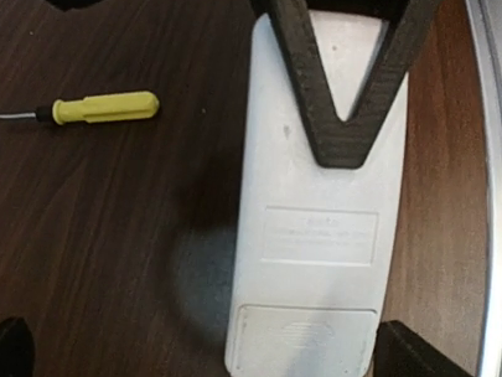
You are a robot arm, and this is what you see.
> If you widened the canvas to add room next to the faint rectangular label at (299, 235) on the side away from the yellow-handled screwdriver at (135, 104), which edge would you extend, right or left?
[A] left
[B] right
B
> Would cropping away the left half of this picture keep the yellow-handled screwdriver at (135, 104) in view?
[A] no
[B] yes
A
